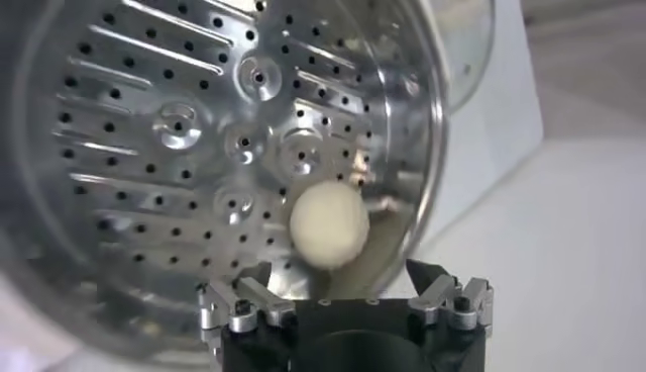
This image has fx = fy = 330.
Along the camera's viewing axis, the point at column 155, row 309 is 25cm out.
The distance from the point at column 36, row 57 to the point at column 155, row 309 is 18cm.
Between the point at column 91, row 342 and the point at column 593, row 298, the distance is 50cm.
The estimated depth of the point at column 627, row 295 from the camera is 38cm.
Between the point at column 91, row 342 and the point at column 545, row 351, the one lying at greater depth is the point at column 545, row 351.
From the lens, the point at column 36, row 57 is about 20cm away.
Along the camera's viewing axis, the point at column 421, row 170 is 29cm out.
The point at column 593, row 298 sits 40cm from the camera.
